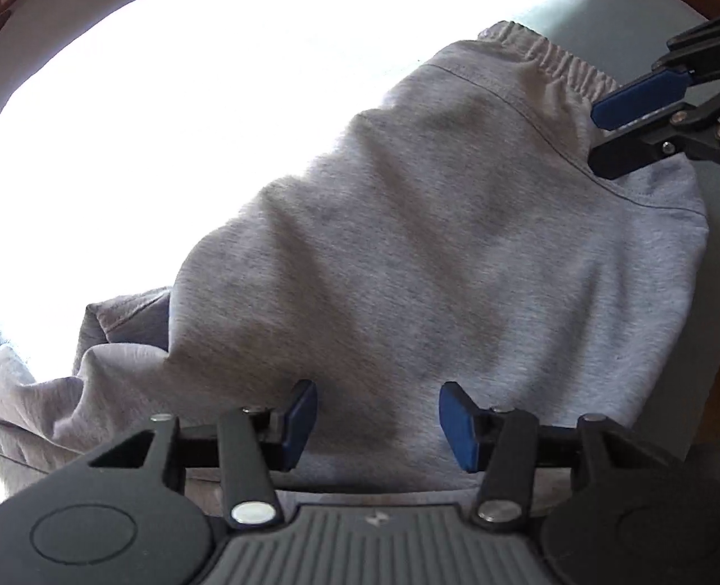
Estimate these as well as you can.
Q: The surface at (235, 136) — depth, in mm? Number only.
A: 244
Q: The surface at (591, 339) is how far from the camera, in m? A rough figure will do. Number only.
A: 0.19
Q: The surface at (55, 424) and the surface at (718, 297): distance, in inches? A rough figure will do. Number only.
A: 15
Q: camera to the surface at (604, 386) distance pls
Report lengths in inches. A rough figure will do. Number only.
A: 7
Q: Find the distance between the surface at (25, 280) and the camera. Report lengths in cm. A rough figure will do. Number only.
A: 21
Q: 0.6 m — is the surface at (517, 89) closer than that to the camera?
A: yes
